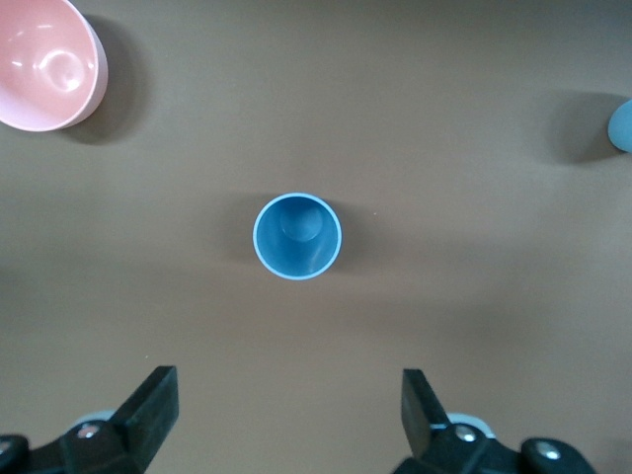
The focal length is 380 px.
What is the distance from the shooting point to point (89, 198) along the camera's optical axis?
0.446 m

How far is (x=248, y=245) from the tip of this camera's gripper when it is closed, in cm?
30.2

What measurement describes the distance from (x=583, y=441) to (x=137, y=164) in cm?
65.6

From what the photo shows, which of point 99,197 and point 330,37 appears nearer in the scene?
point 330,37

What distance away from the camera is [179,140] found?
43.2 cm

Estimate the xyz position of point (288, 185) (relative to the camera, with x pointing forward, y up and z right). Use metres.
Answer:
(0.439, 0.061, -0.034)

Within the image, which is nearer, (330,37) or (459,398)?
(330,37)

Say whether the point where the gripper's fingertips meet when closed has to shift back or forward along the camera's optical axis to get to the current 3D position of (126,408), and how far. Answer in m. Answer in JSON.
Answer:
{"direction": "back", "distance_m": 0.046}

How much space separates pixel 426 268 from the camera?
45.4cm

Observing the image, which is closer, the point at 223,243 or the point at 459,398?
the point at 223,243

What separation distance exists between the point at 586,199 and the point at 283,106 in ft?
1.185

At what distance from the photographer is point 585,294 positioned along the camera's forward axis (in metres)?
0.456

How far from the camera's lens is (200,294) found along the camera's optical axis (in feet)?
1.528

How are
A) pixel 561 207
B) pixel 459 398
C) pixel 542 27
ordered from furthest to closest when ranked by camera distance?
pixel 459 398 → pixel 561 207 → pixel 542 27

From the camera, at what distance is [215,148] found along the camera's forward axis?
43.3 cm

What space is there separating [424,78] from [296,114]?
5.68 inches

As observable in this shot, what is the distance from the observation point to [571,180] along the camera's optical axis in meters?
0.432

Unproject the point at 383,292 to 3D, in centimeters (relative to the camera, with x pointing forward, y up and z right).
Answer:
(46.1, -6.5, 7.8)

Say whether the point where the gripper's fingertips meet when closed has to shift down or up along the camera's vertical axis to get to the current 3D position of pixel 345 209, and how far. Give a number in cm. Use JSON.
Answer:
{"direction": "up", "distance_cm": 9.3}

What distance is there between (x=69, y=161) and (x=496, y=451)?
19.61 inches

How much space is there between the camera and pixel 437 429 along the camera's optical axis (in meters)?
0.112

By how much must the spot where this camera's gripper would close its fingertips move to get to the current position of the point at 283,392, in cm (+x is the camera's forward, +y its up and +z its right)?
(32.4, -13.8, -3.4)

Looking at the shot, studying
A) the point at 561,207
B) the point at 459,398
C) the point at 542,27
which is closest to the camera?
the point at 542,27

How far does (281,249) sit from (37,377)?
37.7cm

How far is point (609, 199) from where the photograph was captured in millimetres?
435

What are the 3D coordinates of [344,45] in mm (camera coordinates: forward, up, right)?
(410, 208, 28)

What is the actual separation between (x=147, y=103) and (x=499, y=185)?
408mm
